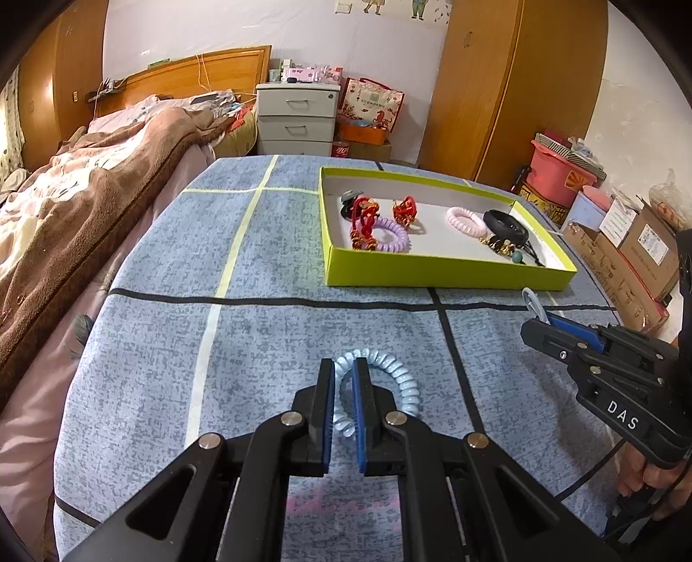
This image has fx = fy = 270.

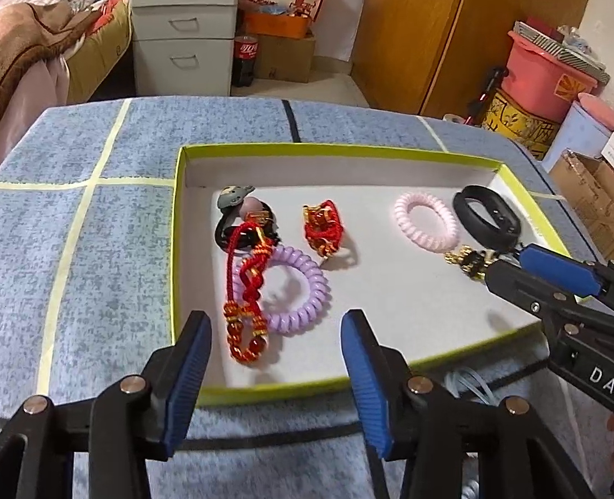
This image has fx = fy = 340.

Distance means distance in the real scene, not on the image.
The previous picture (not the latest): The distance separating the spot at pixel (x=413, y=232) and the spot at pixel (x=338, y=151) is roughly 1317 millimetres.
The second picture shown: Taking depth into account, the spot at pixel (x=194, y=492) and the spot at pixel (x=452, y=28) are 1112 millimetres apart.
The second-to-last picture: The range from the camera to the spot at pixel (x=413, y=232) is 245 millimetres.
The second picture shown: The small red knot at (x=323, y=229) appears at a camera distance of 199 millimetres.
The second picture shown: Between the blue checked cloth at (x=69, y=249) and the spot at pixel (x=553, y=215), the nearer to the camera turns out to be the blue checked cloth at (x=69, y=249).
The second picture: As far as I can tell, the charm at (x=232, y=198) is 200 millimetres from the camera.
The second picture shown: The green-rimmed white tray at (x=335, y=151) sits 228 millimetres from the camera.
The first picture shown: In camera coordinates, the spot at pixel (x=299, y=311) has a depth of 166 millimetres.
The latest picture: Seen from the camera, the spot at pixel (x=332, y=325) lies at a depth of 175 millimetres.
